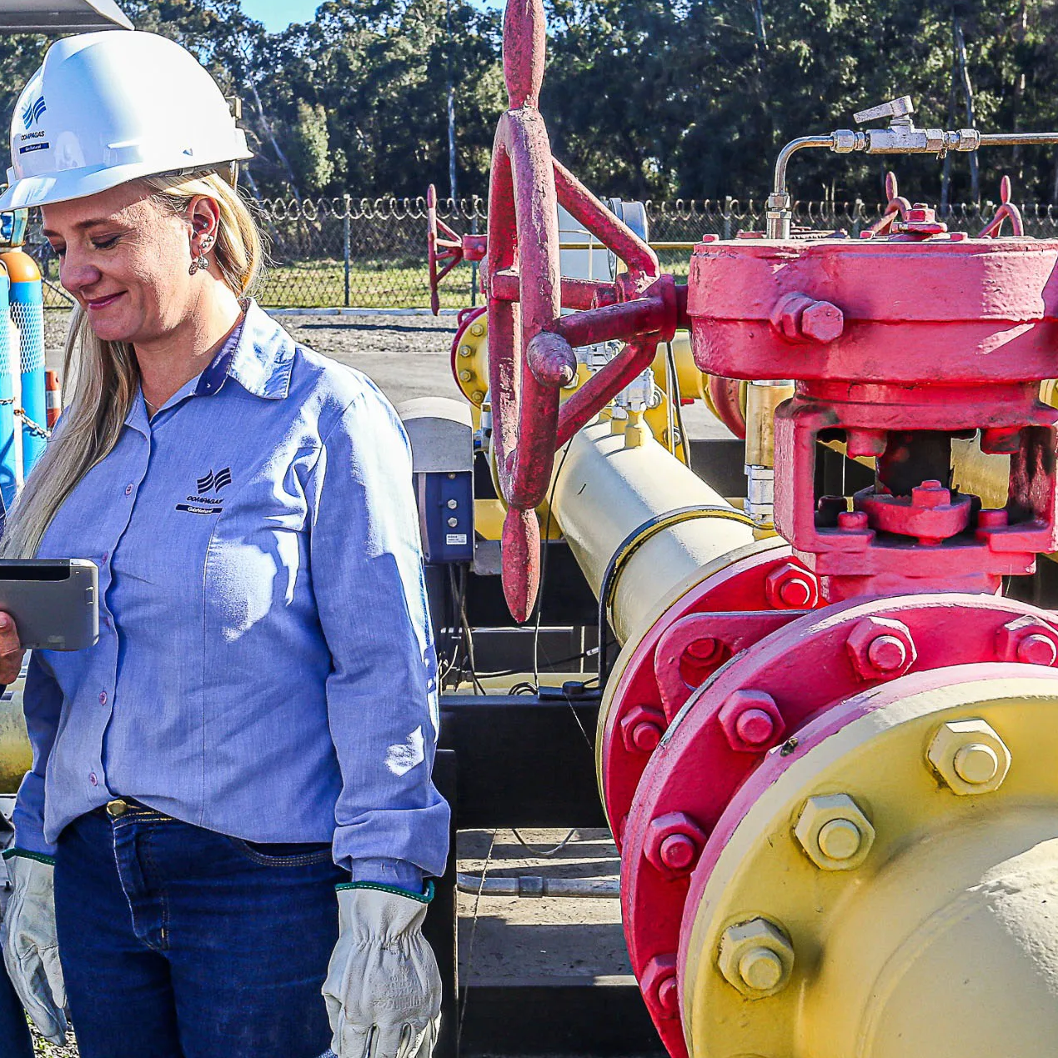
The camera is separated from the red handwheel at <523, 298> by 201.7 centimeters.
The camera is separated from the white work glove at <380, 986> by 226.3 centimeters.
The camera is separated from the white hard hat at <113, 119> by 234.0 centimeters.
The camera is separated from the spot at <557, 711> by 283.5 centimeters.
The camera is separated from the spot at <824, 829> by 178.4 centimeters.
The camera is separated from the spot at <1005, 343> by 204.4 centimeters.
